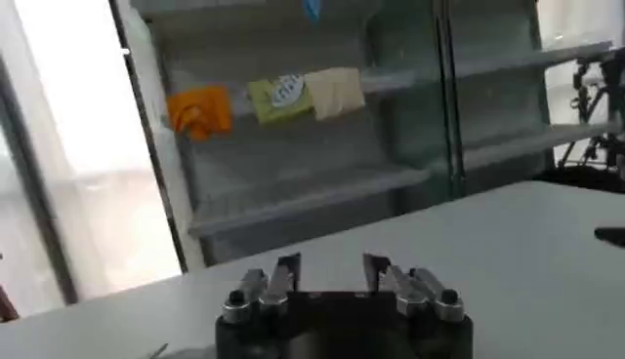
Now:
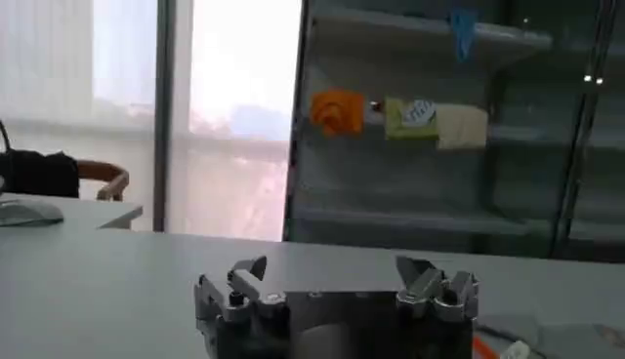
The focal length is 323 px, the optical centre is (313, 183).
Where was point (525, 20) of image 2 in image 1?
out of view
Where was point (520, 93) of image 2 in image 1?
[390, 40]
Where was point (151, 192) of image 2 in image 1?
[46, 255]
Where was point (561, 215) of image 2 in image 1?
[451, 150]
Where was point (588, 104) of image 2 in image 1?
[444, 36]
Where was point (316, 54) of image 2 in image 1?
[174, 53]
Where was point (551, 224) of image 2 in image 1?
[446, 162]
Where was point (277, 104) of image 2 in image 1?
hidden
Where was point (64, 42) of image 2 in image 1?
out of view
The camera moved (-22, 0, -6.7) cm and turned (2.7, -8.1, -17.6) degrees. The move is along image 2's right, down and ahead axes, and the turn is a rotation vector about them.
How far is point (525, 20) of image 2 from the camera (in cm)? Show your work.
Same point in image 1: out of view, so can't triangulate
Depth: about 135.1 cm
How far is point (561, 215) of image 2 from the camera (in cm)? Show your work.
Same point in image 1: (451, 150)
Lens distortion: small
With the camera's turn undone = (451, 150) rotated by (-2.7, 8.1, 17.6) degrees = (510, 217)
Disparity in x = 510 - 561 = -51 px
Pixels from centre = 510 - 313 = 197 px
Depth = (focal length * move right - pixels from centre * move ahead) / disparity = (323 * (-22) - 197 * (-6.7)) / (-51) = (-7106 - (-1319.9)) / (-51) = -5786.1 / (-51) = 113.5 cm
